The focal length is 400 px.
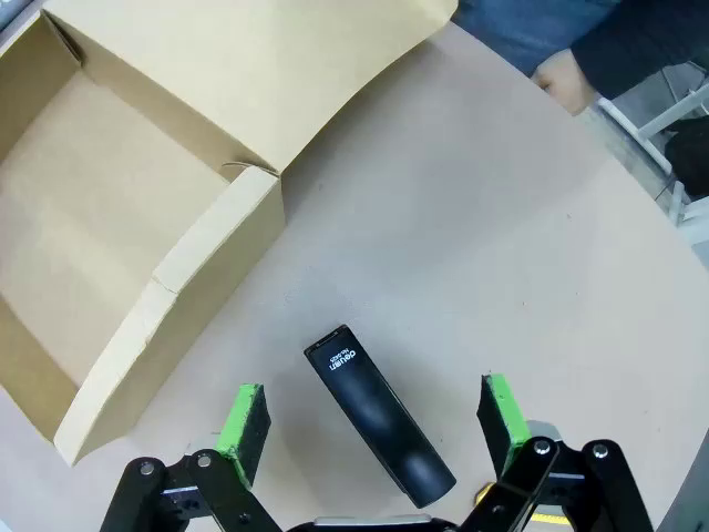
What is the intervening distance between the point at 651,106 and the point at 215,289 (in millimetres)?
1931

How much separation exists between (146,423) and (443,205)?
257 mm

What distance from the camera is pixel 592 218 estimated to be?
29.4cm

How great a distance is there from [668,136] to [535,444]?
1840 mm

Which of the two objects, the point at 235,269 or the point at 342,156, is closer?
the point at 235,269

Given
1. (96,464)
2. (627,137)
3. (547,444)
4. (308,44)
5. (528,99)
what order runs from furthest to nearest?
1. (627,137)
2. (528,99)
3. (96,464)
4. (308,44)
5. (547,444)

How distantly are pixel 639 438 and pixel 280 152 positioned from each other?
36.5cm

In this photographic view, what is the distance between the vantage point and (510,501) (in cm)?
7.2

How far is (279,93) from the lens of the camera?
0.19 meters

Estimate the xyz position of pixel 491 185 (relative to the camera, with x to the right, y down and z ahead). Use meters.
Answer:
(0.103, -0.068, 0.285)

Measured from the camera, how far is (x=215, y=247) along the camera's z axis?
172 mm

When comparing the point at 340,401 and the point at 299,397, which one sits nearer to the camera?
the point at 340,401

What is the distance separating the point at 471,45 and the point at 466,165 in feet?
0.41

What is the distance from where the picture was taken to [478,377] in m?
0.26

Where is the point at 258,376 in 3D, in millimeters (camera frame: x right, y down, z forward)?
(-61, 65, 246)

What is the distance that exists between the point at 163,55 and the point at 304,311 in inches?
7.05

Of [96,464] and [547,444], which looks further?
[96,464]

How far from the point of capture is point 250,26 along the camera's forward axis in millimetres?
193

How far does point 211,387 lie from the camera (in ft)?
0.79

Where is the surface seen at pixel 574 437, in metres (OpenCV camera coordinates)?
(0.172, 0.127, 0.264)

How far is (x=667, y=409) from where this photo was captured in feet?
0.92

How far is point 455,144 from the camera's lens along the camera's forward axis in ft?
0.94

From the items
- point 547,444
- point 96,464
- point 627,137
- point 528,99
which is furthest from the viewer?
point 627,137
